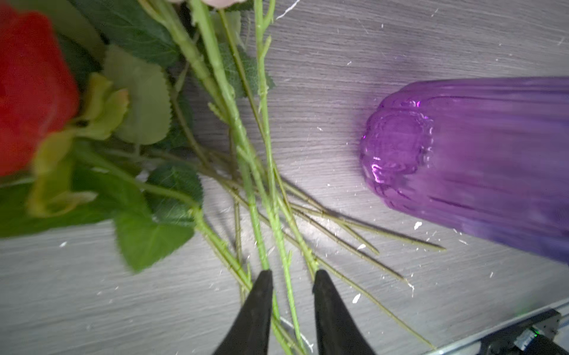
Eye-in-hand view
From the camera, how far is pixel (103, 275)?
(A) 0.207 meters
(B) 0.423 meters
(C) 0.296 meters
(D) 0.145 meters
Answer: (D)
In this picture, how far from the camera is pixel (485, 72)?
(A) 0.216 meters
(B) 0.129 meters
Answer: (A)
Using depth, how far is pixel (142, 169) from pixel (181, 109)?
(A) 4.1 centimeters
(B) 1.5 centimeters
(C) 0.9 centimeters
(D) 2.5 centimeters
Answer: (A)
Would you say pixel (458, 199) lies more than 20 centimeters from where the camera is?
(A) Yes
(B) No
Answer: (B)
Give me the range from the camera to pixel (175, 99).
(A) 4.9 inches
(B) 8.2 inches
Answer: (A)
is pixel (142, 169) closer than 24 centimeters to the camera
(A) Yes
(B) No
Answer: (A)
